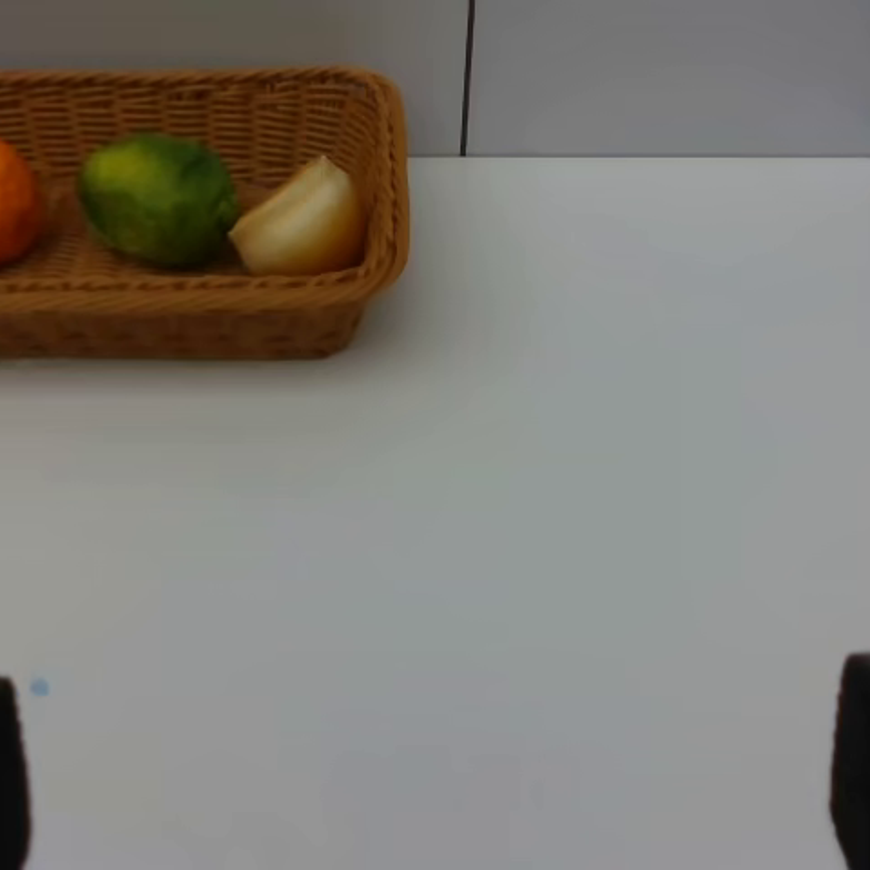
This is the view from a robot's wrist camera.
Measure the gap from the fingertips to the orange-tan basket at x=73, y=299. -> Roughly 39.9 cm
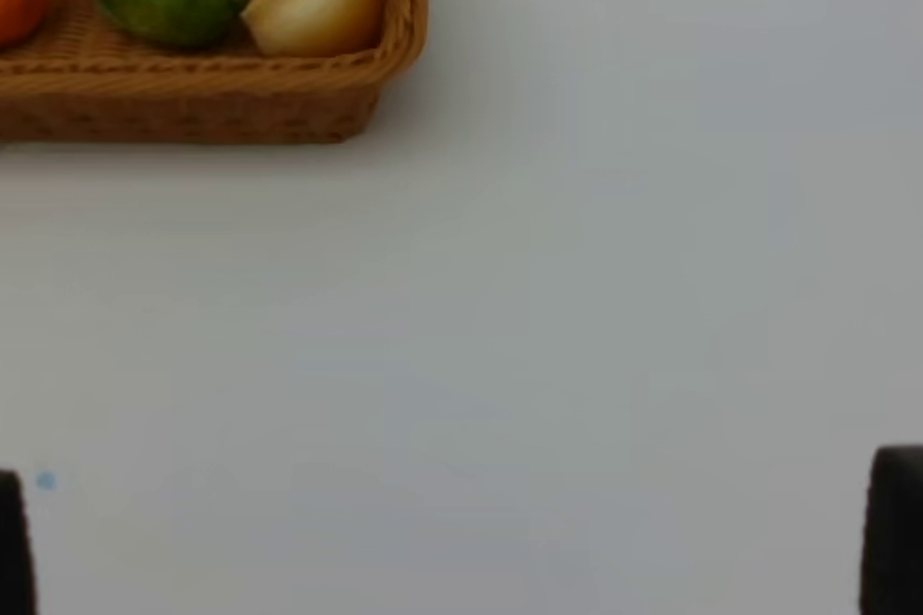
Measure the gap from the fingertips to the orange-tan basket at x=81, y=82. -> Roughly 40.2 cm
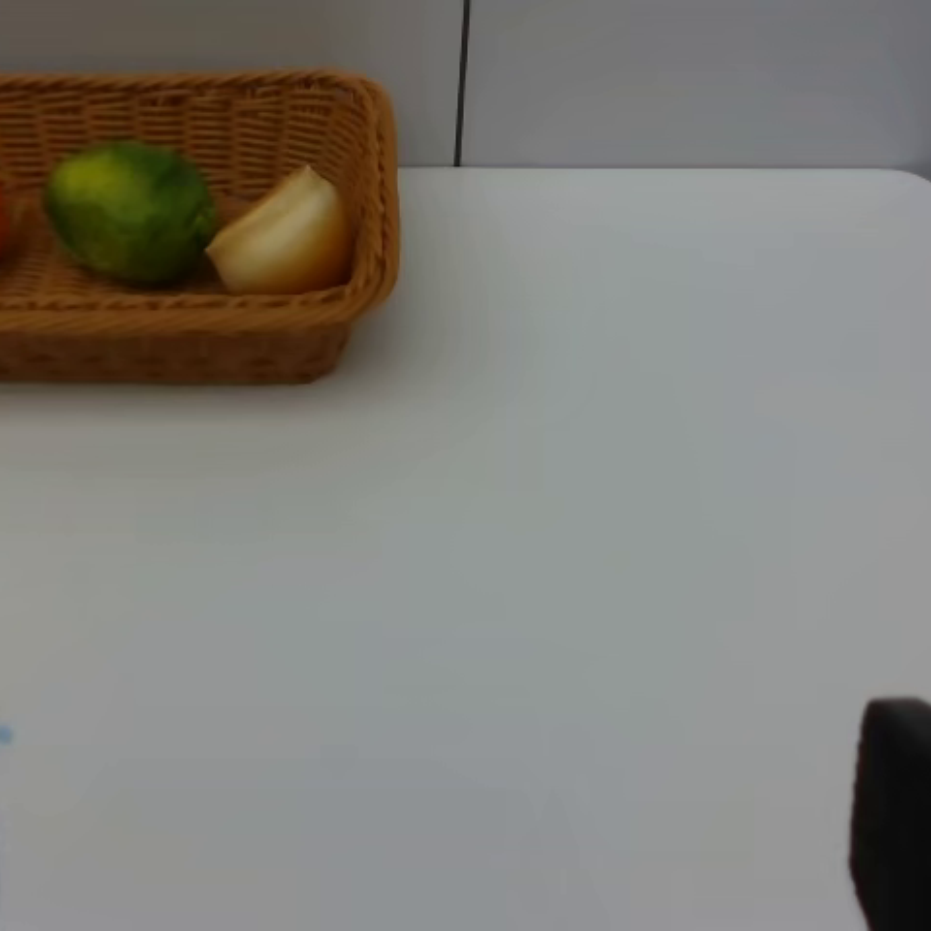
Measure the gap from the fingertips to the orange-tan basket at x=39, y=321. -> Roughly 40.2 cm
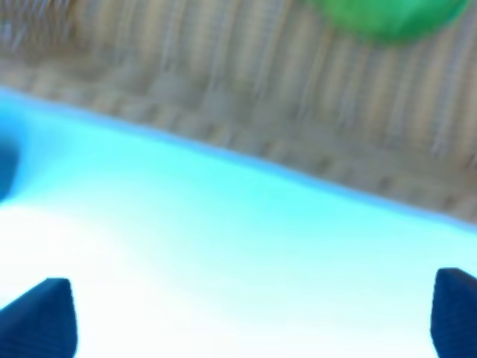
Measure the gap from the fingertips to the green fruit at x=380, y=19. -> Roughly 14.0 cm
